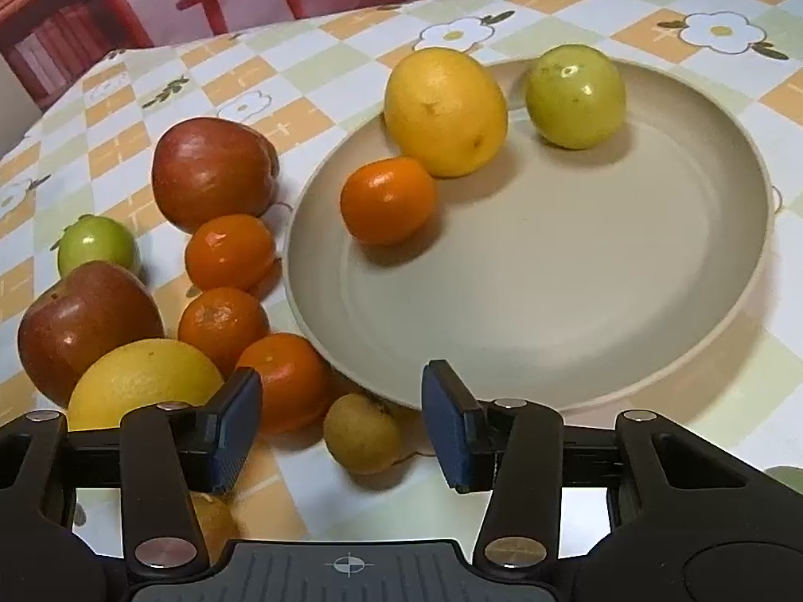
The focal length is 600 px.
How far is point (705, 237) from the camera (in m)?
0.196
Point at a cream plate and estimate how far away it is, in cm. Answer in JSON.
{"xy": [566, 277], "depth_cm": 21.3}
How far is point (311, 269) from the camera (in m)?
0.248
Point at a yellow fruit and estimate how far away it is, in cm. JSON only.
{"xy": [442, 105], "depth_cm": 23.9}
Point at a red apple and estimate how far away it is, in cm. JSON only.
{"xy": [97, 309], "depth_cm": 22.6}
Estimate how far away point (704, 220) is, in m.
0.201
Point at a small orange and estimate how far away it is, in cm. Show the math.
Pixel: (389, 198)
Endpoints: (342, 213), (436, 189)
Span in the image = √((436 - 342)² + (213 - 189)²) = 97 px
Actual span ≈ 4.0 cm
Distance = focal length · actual span / span in the image = 600 · 4.0 / 97 = 24.7 cm
